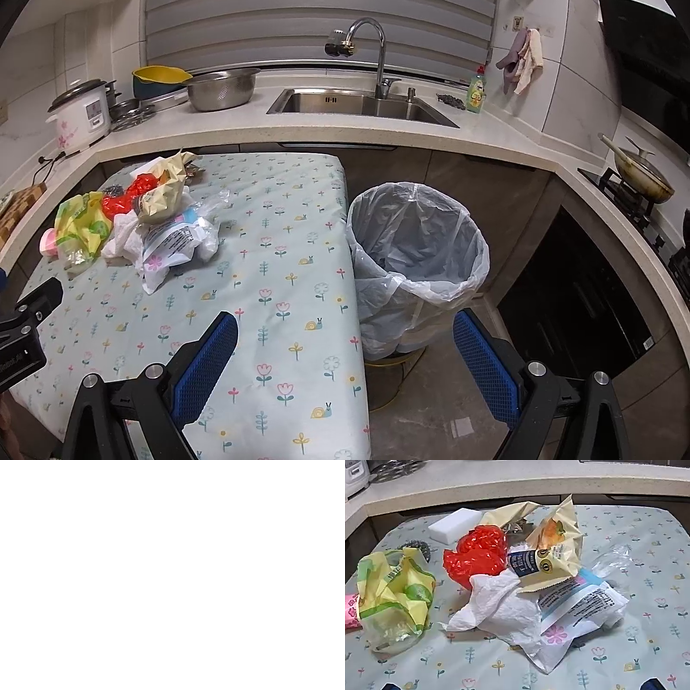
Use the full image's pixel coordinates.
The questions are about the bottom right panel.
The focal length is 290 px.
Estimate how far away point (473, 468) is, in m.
0.717
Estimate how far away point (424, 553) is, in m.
0.506
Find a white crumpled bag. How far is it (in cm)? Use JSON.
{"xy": [500, 608], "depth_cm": 33.0}
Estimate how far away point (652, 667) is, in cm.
28.9
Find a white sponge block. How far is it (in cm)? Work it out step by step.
Pixel: (455, 523)
Edges: (434, 539), (483, 511)
Span in pixels = √((483 − 434)² + (539 − 511)²) = 56 px
Real span ≈ 11.8 cm
Depth = focal length × real span / span in pixels = 290 × 11.8 / 56 = 61.1 cm
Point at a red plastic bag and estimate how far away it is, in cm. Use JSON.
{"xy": [479, 556], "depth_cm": 36.3}
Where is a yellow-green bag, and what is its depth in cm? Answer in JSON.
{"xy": [394, 594], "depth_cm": 35.9}
